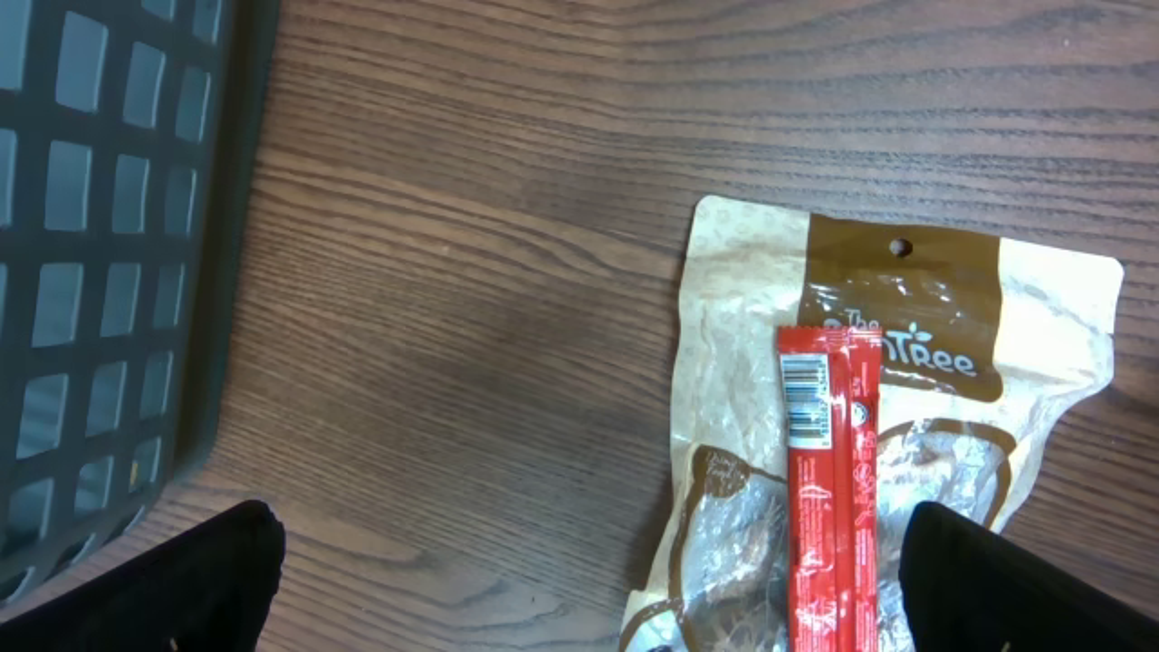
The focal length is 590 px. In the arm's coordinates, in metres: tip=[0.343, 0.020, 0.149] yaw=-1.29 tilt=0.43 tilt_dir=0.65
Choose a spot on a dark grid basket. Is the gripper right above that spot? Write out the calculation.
Dark grid basket: at (131, 73)
Where the gripper would land: (640, 386)
Offset right in the image ≈ -0.157 m
Offset up in the image ≈ 0.108 m
Image right, in the arm's axes = (cos(yaw), sin(yaw)) = (cos(-1.29), sin(-1.29)) = (0.277, -0.961)
Image up, in the arm's axes = (-sin(yaw), cos(yaw)) = (0.961, 0.277)
Move = offset right * image right + offset up * image up = -0.157 * (0.277, -0.961) + 0.108 * (0.961, 0.277) = (0.060, 0.181) m
New position = tip + move = (0.343, 0.020) + (0.060, 0.181) = (0.403, 0.201) m
Length of the move = sqrt(0.060^2 + 0.181^2) = 0.191 m
Lined up (within 0.02 m)? 0.191 >= 0.02, so no
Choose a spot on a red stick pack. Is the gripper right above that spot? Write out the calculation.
Red stick pack: at (830, 355)
Where the gripper would land: (640, 386)
Offset right in the image ≈ 0.068 m
Offset up in the image ≈ 0.018 m
Image right, in the arm's axes = (cos(yaw), sin(yaw)) = (cos(-1.29), sin(-1.29)) = (0.277, -0.961)
Image up, in the arm's axes = (-sin(yaw), cos(yaw)) = (0.961, 0.277)
Move = offset right * image right + offset up * image up = 0.068 * (0.277, -0.961) + 0.018 * (0.961, 0.277) = (0.036, -0.060) m
New position = tip + move = (0.343, 0.020) + (0.036, -0.060) = (0.379, -0.040) m
Length of the move = sqrt(0.036^2 + (-0.060)^2) = 0.070 m
Lined up (within 0.02 m)? 0.070 >= 0.02, so no
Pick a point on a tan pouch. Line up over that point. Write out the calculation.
Tan pouch: at (991, 306)
Where the gripper would land: (640, 386)
Offset right in the image ≈ 0.128 m
Offset up in the image ≈ 0.035 m
Image right, in the arm's axes = (cos(yaw), sin(yaw)) = (cos(-1.29), sin(-1.29)) = (0.277, -0.961)
Image up, in the arm's axes = (-sin(yaw), cos(yaw)) = (0.961, 0.277)
Move = offset right * image right + offset up * image up = 0.128 * (0.277, -0.961) + 0.035 * (0.961, 0.277) = (0.069, -0.113) m
New position = tip + move = (0.343, 0.020) + (0.069, -0.113) = (0.412, -0.093) m
Length of the move = sqrt(0.069^2 + (-0.113)^2) = 0.132 m
Lined up before the move (within 0.02 m)? 0.132 >= 0.02, so no
